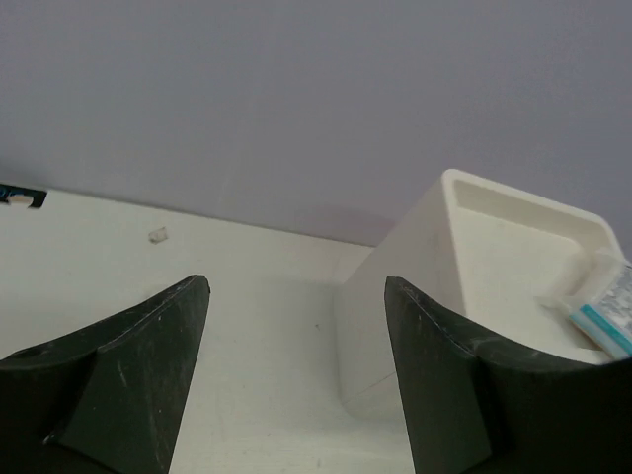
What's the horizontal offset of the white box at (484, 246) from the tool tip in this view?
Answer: 7.9 in to the right.
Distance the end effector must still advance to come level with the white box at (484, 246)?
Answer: Approximately 7.5 in.
